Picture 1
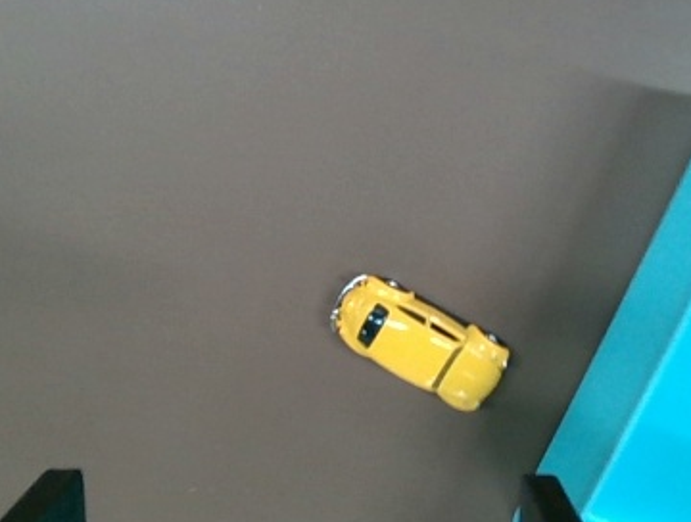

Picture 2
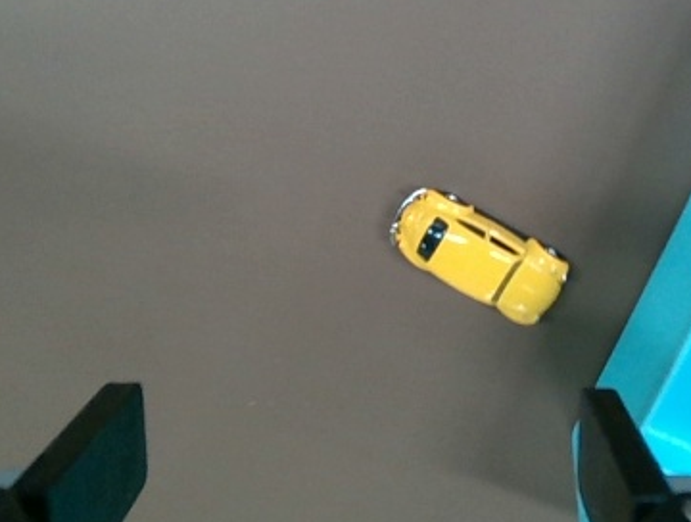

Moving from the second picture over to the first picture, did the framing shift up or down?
up

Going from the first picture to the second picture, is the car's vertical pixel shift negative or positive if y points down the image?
negative

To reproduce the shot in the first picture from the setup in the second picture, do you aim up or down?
up

